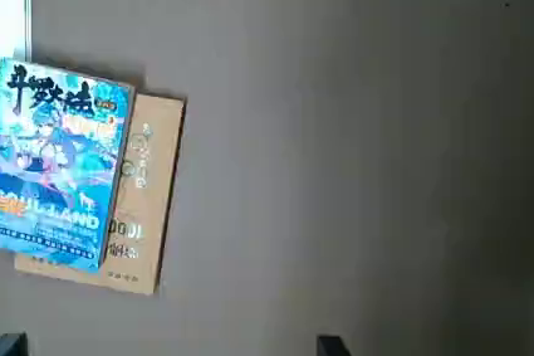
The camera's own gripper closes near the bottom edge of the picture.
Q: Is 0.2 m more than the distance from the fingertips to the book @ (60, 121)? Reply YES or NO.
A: NO
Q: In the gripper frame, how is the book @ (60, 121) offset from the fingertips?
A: left: 0.146 m; up: 0.071 m; forward: 0.369 m
